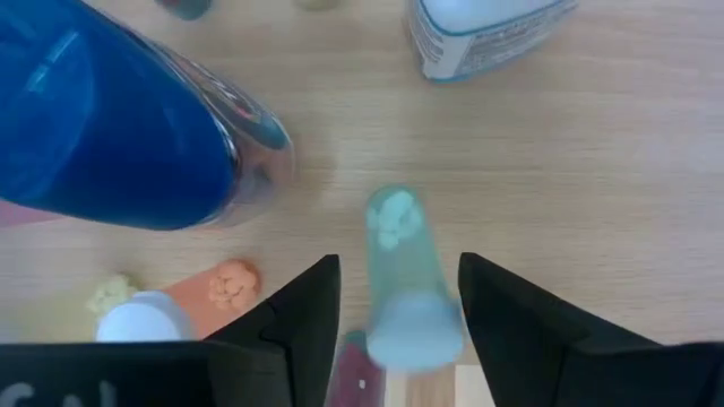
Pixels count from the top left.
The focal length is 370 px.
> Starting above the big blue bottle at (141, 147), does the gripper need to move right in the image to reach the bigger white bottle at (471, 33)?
Yes
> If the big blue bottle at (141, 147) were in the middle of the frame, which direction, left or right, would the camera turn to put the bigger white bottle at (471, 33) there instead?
Right
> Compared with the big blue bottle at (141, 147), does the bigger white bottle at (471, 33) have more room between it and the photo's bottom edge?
Yes
